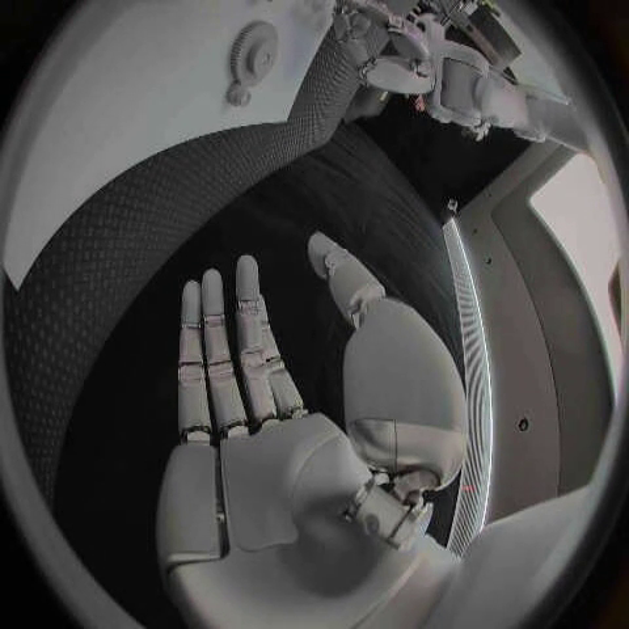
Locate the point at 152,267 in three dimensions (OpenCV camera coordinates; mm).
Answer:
(-209, -50, 177)

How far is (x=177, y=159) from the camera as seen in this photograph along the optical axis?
0.405 feet

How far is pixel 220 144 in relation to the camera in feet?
0.548

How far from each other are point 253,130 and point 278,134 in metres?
0.089

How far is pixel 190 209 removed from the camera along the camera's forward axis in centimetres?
19.3

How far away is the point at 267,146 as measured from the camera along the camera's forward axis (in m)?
0.268

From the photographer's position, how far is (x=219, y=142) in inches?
6.38

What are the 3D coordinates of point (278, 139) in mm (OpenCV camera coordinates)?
(-62, -277, 282)

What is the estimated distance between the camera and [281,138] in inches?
11.27

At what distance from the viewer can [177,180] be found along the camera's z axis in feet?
0.463

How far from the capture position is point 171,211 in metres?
0.160

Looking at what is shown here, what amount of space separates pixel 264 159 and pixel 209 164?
0.154 metres

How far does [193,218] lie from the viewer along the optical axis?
211 mm

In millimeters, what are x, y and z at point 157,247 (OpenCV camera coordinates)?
(-192, -69, 169)
